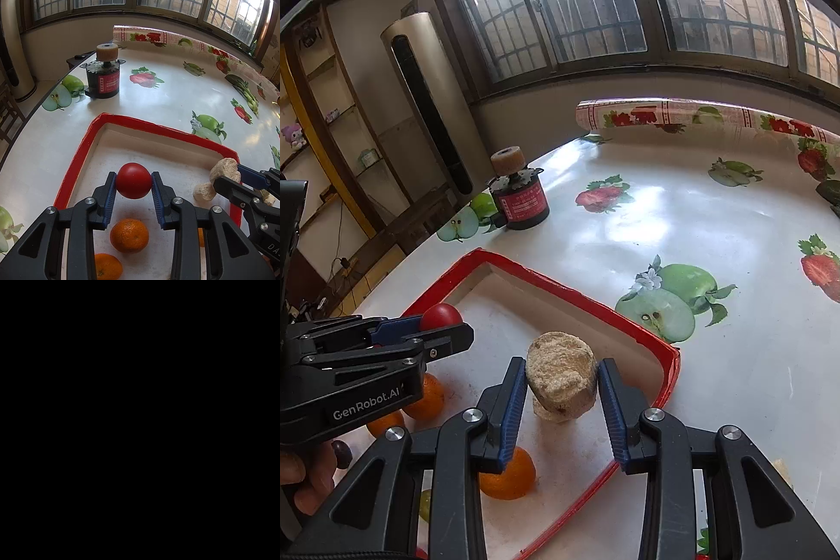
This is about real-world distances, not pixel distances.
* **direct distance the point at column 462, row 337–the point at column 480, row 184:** 187.0 cm
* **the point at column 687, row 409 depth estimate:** 13.0 cm
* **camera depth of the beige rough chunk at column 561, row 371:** 10.7 cm
